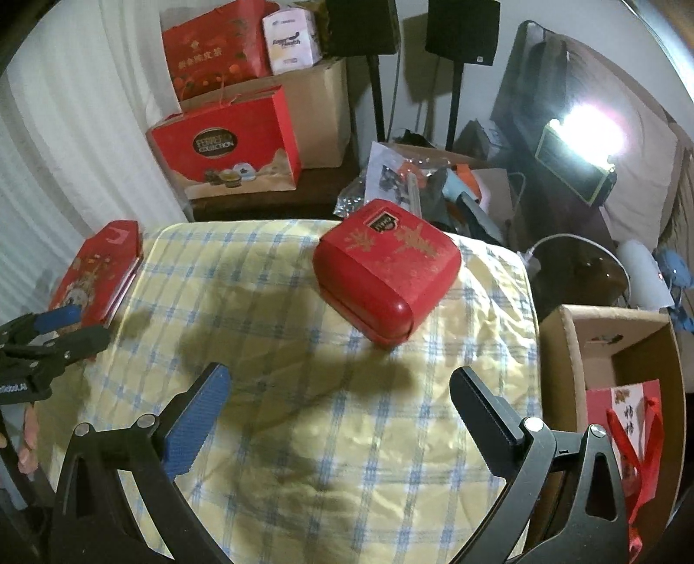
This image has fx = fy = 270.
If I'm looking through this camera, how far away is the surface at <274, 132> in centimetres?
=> 45.2cm
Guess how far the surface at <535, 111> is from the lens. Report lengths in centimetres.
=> 42.6cm
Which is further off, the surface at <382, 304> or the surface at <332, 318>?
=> the surface at <332, 318>
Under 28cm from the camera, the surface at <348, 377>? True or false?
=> true
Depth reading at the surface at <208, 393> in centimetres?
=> 8.5cm
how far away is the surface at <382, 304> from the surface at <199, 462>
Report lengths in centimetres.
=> 17.3cm
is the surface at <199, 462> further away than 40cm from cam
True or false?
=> false
